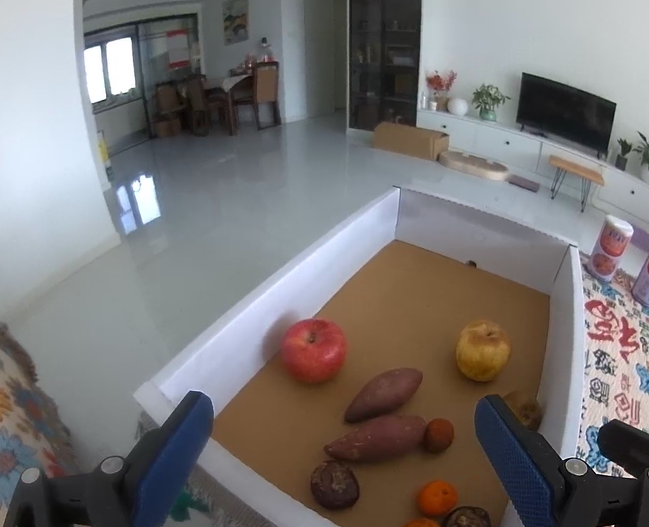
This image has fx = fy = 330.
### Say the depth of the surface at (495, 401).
0.090 m

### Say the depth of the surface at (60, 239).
1.335 m

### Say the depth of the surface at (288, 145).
3.117 m

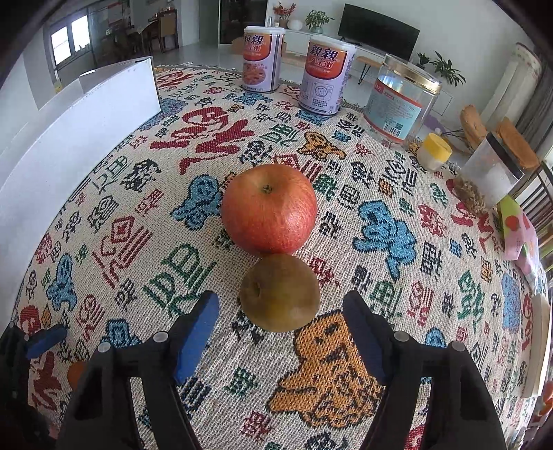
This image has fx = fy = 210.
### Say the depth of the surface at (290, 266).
0.114 m

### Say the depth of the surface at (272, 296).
0.107 m

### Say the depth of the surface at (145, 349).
0.062 m

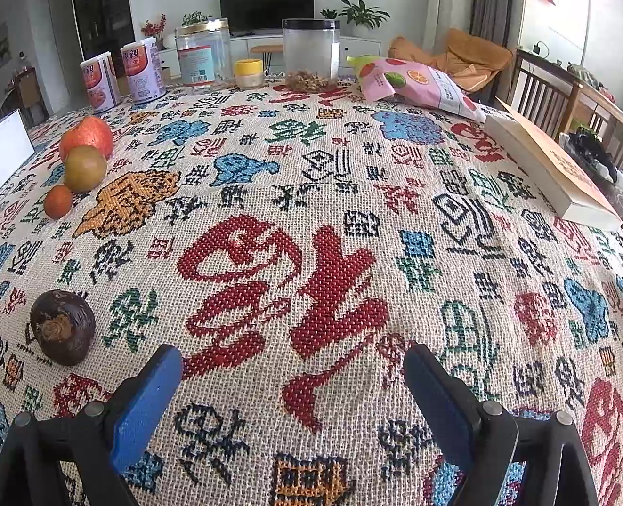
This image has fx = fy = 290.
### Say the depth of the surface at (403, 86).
0.332 m

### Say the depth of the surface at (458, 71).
1.255 m

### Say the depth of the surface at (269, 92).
0.382 m

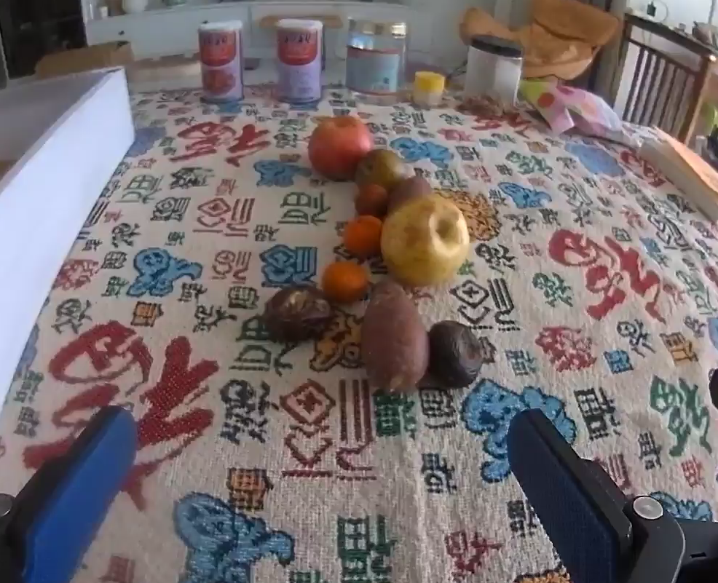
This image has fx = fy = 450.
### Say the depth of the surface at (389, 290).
0.281 m

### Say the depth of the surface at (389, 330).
0.247 m

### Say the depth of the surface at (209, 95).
0.584 m

